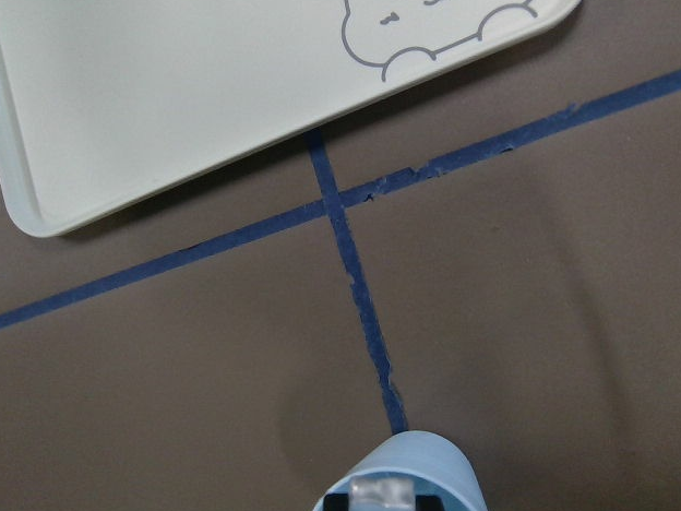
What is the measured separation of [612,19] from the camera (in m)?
0.25

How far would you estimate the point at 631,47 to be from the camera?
250mm

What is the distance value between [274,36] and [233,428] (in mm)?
235

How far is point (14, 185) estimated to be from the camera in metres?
0.34

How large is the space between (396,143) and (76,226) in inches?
8.35

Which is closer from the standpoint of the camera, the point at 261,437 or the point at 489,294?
the point at 489,294

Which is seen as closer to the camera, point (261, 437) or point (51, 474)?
point (261, 437)

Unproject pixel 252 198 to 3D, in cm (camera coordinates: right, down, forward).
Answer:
(-5.3, -3.4, 30.2)

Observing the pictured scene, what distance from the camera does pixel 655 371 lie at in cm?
24.2

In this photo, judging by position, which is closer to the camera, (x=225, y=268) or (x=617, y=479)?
(x=617, y=479)

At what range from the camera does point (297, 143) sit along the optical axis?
0.970ft

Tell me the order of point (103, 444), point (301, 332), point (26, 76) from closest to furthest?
point (301, 332) < point (103, 444) < point (26, 76)

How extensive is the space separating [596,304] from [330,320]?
0.14 meters

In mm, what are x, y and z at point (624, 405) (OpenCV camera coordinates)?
(138, 73, 246)

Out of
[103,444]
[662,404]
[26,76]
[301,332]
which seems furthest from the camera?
[26,76]

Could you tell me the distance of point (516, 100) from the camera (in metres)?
0.26

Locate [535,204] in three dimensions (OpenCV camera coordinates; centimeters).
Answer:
(10.0, -2.6, 25.9)

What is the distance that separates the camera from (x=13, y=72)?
0.35 metres

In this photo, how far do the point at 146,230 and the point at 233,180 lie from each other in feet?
0.22

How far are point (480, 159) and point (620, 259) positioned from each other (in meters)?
0.08

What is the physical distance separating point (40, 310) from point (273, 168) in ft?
0.63

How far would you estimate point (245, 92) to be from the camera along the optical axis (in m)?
0.30

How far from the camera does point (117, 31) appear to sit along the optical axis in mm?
331
